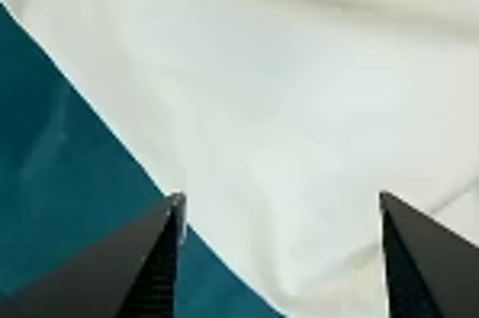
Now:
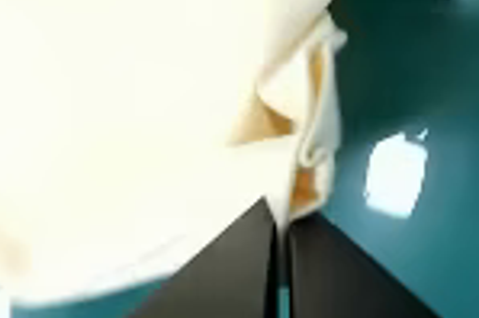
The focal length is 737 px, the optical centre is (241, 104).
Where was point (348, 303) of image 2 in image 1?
on the gripper
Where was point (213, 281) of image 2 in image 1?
on the gripper
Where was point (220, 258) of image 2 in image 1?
on the gripper
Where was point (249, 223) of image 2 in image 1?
on the gripper
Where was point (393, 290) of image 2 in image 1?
on the gripper
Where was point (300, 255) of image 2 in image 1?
on the gripper
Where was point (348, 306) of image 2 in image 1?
on the gripper
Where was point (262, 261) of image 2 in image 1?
on the gripper
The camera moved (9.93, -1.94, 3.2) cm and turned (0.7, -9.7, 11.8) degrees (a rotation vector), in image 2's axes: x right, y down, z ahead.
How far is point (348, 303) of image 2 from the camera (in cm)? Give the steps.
Match in image 1: it moves with the camera, so can't triangulate
Estimated depth ≈ 11.2 cm
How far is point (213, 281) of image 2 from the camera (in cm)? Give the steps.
Match in image 1: it moves with the camera, so can't triangulate
Estimated depth ≈ 12.1 cm
